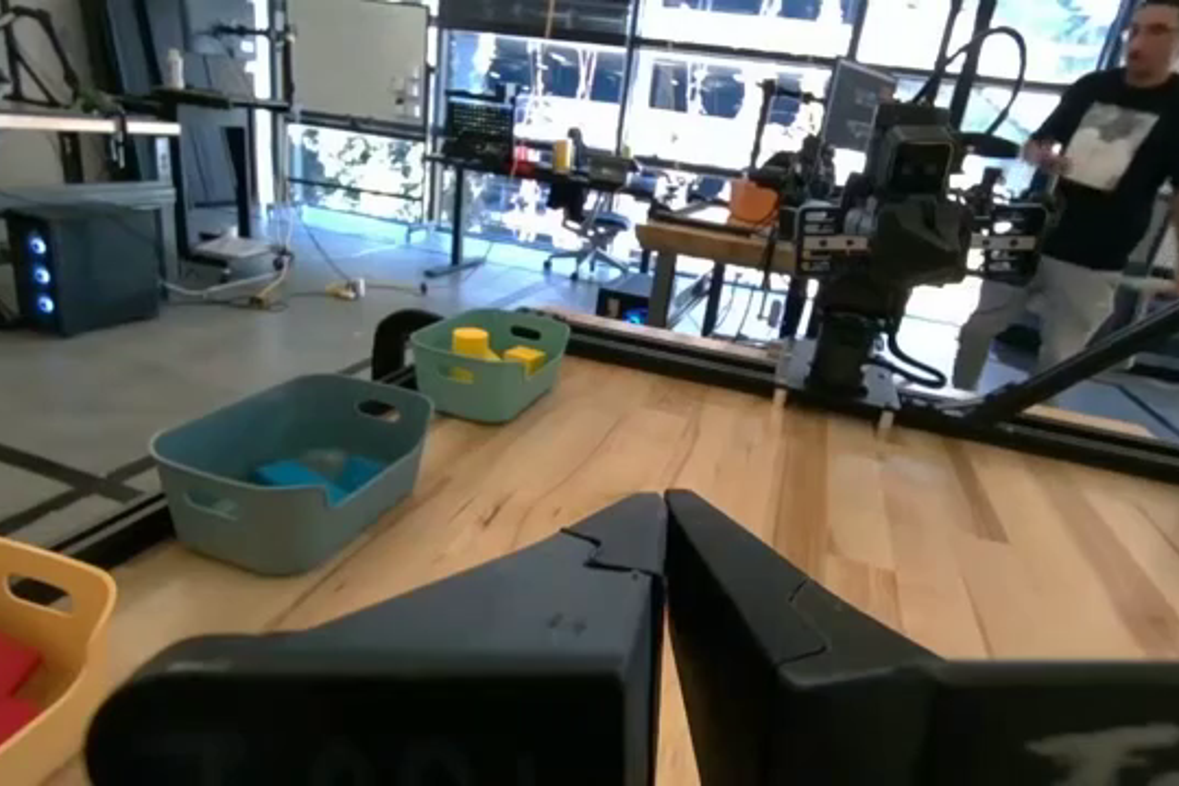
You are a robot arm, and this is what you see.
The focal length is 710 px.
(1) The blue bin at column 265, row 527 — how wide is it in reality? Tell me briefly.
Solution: About 15.8 cm, judging by the image.
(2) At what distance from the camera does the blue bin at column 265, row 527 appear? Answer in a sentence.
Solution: I'd say 35.3 cm.
